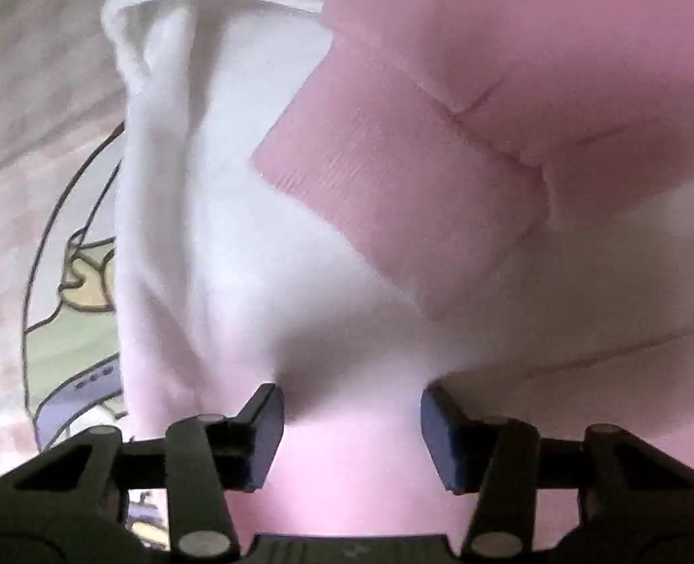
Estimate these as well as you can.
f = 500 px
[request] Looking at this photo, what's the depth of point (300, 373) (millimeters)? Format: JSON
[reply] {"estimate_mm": 161}
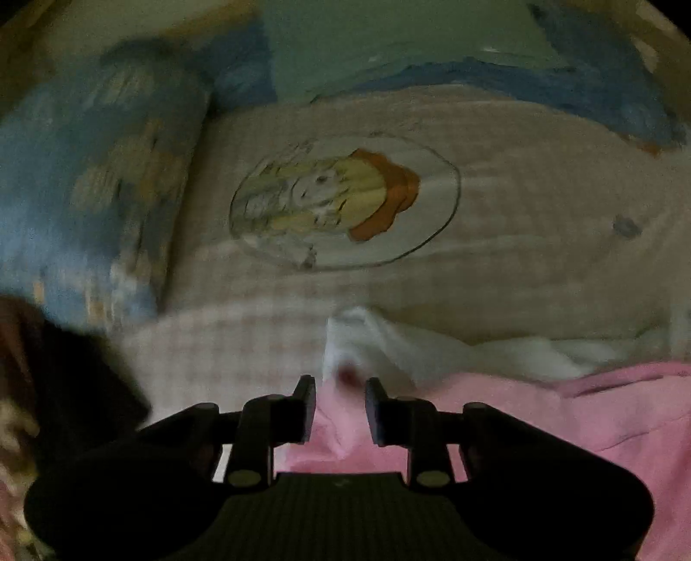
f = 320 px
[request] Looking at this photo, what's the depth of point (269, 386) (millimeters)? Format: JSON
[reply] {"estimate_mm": 338}
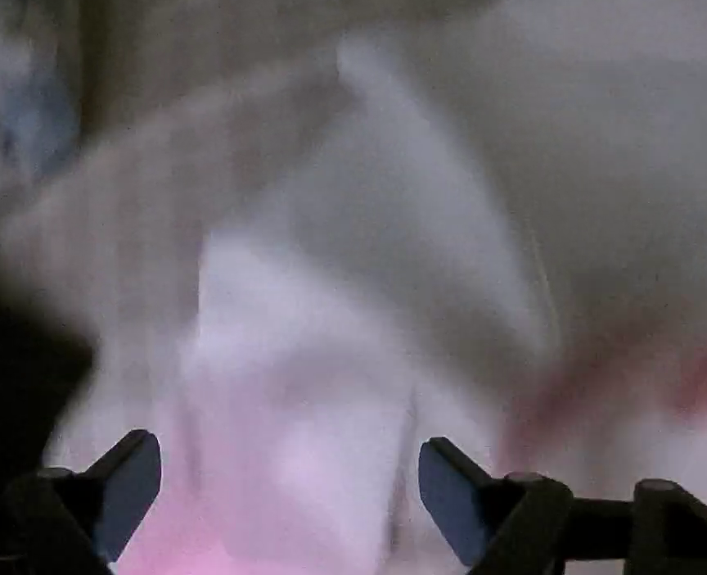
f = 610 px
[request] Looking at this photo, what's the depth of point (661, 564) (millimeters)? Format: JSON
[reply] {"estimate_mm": 69}
